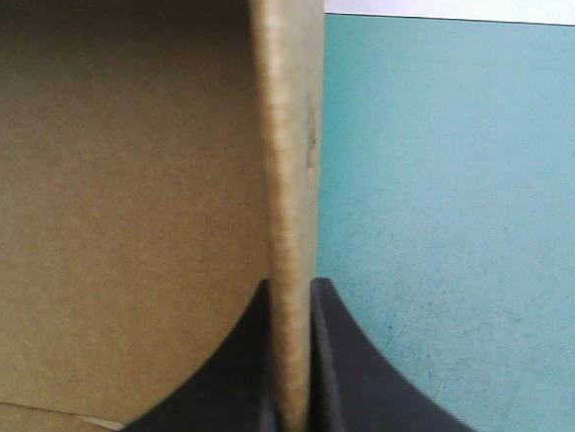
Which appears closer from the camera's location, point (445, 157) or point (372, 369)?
point (372, 369)

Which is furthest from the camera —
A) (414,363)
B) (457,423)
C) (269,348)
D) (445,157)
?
(445,157)

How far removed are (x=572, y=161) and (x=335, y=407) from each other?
39.7 cm

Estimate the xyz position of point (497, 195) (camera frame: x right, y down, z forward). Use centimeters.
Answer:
(16.8, -1.7, 39.3)

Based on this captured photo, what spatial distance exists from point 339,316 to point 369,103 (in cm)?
38.2

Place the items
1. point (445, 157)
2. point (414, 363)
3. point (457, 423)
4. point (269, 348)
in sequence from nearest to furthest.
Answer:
point (457, 423) < point (269, 348) < point (414, 363) < point (445, 157)

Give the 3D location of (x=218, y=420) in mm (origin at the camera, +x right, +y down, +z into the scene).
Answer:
(-9, 27, 66)

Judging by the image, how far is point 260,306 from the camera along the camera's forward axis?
0.103 m

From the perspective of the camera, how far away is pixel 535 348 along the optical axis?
0.342m

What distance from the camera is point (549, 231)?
0.373 m

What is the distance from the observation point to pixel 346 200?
1.365ft

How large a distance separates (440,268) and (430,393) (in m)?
0.090

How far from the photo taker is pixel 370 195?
414mm

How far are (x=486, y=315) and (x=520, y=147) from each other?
147 mm

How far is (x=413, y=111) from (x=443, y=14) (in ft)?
0.392

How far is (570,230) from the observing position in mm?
370

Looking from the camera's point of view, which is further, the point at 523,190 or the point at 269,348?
the point at 523,190

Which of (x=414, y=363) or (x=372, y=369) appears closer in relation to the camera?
(x=372, y=369)

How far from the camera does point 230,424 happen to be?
65mm

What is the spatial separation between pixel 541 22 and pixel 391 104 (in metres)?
0.166

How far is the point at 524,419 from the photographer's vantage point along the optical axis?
326 millimetres

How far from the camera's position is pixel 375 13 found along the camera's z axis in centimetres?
49.7

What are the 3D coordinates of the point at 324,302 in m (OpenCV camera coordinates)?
(0.008, 0.018, 0.107)
